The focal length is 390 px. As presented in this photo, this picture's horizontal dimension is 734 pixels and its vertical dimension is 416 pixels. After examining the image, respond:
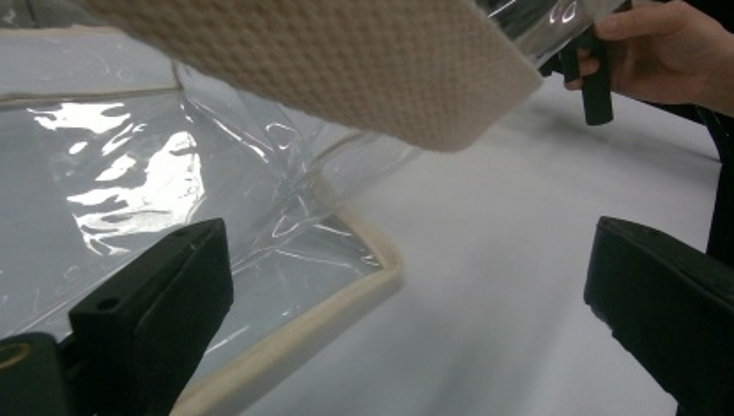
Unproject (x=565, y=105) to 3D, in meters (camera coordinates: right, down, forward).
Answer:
(0.231, -0.120, 0.445)

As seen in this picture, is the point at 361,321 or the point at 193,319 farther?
the point at 361,321

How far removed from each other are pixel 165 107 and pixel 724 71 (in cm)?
43.9

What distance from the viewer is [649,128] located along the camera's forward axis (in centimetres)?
44.3

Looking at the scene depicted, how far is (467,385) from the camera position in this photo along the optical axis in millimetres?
147

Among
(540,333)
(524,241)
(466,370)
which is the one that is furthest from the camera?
(524,241)

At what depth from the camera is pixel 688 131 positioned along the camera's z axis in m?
0.461

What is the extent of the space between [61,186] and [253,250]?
0.106 m

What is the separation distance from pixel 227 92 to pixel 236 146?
3.26 inches

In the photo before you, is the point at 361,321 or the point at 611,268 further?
the point at 361,321

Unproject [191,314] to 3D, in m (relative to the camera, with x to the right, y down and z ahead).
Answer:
(-0.033, 0.020, 0.073)

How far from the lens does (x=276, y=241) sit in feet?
0.604

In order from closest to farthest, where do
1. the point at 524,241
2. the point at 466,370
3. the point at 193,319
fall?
1. the point at 193,319
2. the point at 466,370
3. the point at 524,241

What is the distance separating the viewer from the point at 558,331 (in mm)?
177

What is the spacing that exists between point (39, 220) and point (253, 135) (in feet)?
0.418

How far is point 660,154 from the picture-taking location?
15.08 inches

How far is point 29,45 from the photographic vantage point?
317 millimetres

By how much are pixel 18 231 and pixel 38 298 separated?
4.3 centimetres

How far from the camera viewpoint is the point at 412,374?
0.481ft

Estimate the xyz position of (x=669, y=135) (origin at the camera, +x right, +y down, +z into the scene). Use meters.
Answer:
(0.348, -0.084, 0.438)

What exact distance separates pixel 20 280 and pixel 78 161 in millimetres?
85

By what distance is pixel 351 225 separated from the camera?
0.207 m

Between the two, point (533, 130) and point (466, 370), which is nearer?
point (466, 370)
